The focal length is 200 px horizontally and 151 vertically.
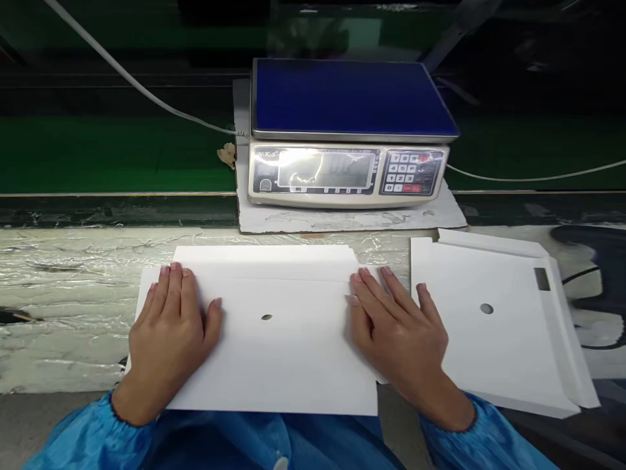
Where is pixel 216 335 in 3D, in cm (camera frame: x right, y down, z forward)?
(-11.5, 16.4, 23.0)

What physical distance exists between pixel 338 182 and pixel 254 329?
1.000ft

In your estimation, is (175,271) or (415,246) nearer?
(175,271)

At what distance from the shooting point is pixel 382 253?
0.41 meters

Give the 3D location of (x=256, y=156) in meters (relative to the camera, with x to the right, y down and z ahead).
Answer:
(-0.079, -0.151, 0.285)

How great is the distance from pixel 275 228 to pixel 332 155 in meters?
0.17

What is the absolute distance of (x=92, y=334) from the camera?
220 millimetres

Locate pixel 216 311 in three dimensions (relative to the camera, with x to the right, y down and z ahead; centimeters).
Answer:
(-12.0, 13.2, 24.1)

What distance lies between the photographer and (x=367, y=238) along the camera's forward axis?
1.336 ft

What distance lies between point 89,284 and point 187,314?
20.4cm

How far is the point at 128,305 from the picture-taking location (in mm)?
248

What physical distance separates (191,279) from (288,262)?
14.3cm

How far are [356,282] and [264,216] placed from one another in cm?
19.1

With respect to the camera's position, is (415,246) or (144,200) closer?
(144,200)

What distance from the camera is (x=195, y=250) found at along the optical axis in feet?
0.88

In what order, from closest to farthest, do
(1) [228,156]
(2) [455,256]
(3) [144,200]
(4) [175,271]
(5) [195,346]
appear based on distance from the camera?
(5) [195,346]
(4) [175,271]
(3) [144,200]
(1) [228,156]
(2) [455,256]

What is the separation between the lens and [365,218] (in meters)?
0.41

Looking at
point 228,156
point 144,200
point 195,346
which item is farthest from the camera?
point 228,156

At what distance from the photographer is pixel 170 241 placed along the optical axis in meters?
0.29

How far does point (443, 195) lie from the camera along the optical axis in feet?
1.56

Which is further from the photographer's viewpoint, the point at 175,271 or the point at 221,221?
the point at 221,221

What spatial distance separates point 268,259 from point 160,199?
9.83 inches

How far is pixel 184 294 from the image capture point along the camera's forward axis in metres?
0.23
